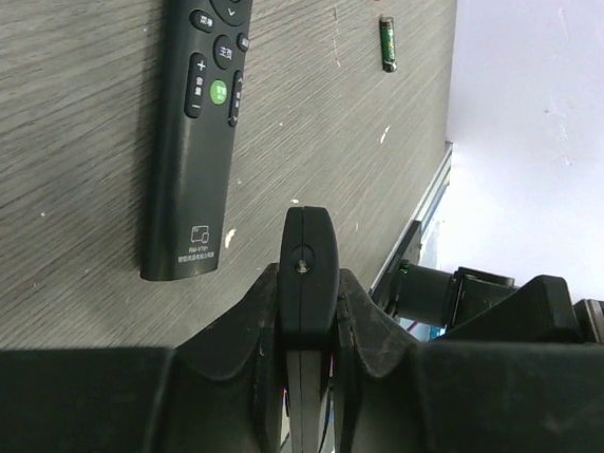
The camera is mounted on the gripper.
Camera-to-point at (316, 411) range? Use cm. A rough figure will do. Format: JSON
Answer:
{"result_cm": 12}
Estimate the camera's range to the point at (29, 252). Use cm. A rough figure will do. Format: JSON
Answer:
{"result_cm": 13}
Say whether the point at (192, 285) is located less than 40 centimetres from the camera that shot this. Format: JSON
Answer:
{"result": true}
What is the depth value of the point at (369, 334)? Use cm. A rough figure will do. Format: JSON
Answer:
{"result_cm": 9}
